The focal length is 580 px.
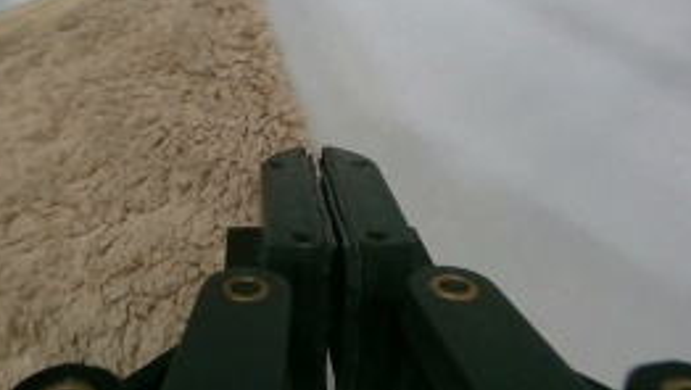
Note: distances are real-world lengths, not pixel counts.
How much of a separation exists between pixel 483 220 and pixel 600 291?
29 millimetres

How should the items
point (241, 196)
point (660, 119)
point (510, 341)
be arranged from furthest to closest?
point (660, 119) > point (241, 196) > point (510, 341)

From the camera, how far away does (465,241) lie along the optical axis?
145mm

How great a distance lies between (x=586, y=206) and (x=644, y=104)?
0.034 meters

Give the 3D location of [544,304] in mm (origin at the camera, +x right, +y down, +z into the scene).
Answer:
(44, 24, 138)

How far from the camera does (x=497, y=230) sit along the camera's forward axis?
0.145 m

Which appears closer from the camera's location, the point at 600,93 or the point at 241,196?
the point at 241,196

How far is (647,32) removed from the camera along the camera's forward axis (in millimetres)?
165

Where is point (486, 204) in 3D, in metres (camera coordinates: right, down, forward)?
(0.034, 0.002, 0.148)

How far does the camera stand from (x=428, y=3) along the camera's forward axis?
6.92 inches

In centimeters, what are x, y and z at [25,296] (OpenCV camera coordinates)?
(-6.9, 2.2, 11.7)

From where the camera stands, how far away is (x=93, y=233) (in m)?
0.128

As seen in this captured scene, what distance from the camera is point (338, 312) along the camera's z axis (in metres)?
0.082

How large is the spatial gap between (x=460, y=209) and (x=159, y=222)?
0.073 meters

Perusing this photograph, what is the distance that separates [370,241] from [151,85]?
0.102m

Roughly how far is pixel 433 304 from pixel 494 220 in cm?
8.0

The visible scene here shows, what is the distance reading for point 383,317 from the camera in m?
0.080

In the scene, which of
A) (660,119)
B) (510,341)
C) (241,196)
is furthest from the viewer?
(660,119)

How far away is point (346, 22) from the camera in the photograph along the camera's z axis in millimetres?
176

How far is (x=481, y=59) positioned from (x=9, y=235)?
0.134 meters

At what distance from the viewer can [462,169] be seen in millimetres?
153

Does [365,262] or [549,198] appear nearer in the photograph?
[365,262]
